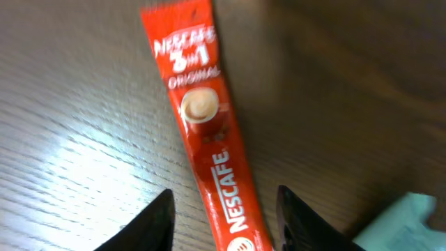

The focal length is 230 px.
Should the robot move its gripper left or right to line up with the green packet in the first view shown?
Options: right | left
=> right
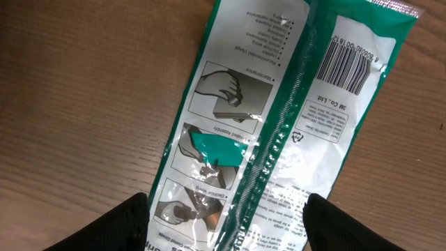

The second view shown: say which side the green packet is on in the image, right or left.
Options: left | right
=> right
